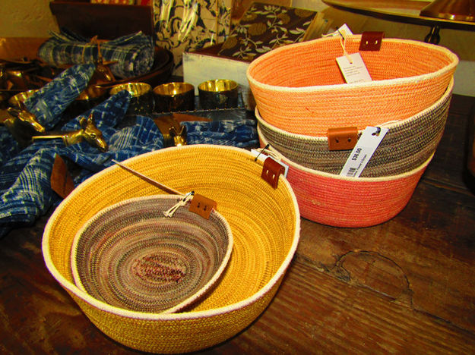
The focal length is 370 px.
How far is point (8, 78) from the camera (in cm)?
71.1
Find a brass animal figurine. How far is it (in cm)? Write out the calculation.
Location: (79, 135)
Opposite edges: (33, 136), (102, 135)
Size in pixels = sqrt((102 - 33)^2 + (136 - 135)^2) = 69 px
True size ≈ 9.8 cm
Distance from the camera = focal length * true size / size in pixels = 370 * 9.8 / 69 = 52.6 cm
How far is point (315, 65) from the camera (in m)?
0.558
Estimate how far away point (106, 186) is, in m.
0.418
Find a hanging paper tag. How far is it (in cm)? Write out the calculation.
Location: (363, 151)
Opposite edges: (346, 176), (379, 127)
Size in pixels = sqrt((379 - 346)^2 + (176 - 127)^2) = 59 px
True size ≈ 5.7 cm
Distance from the camera = focal length * true size / size in pixels = 370 * 5.7 / 59 = 35.7 cm
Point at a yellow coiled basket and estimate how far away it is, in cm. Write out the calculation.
Location: (245, 265)
Opposite edges: (49, 270), (298, 222)
Size in pixels = sqrt((298 - 49)^2 + (270 - 222)^2) = 254 px
True size ≈ 26.9 cm
Distance from the camera = focal length * true size / size in pixels = 370 * 26.9 / 254 = 39.2 cm
